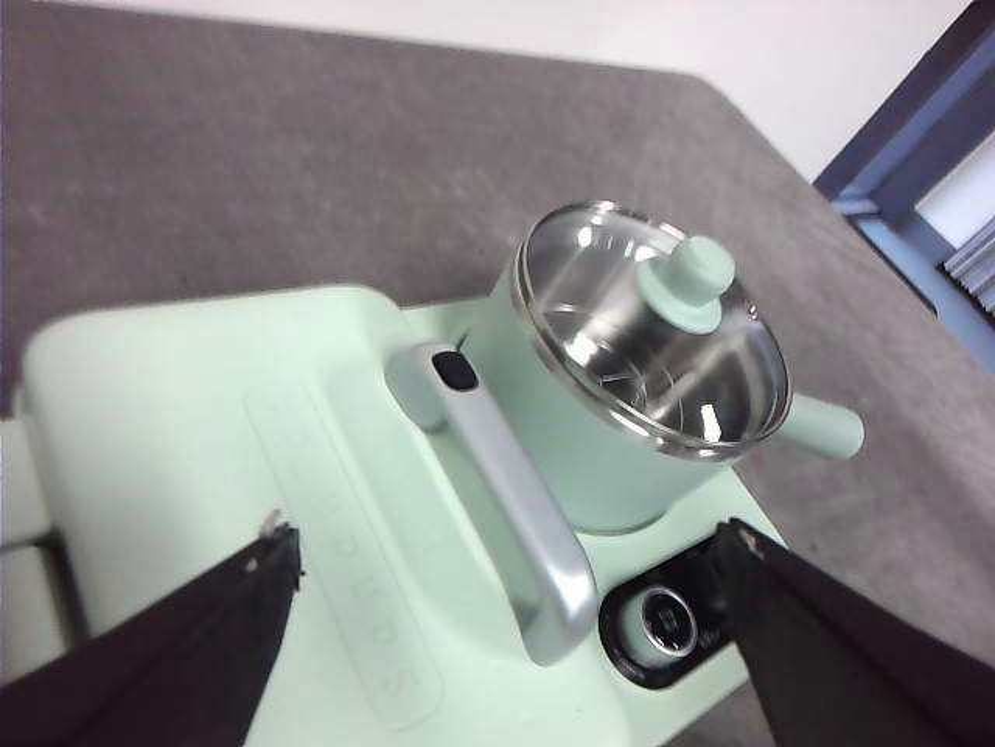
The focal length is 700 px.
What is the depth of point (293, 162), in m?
0.528
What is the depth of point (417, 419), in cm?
31.2
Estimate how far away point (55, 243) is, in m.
0.397
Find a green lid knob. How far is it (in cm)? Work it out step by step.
Position in the image: (681, 284)
Endpoints: (665, 320), (707, 236)
Size in pixels = √((707 - 665)² + (320 - 236)²) = 94 px
Actual size ≈ 4.4 cm
Depth = focal length · actual size / size in pixels = 700 · 4.4 / 94 = 32.8 cm
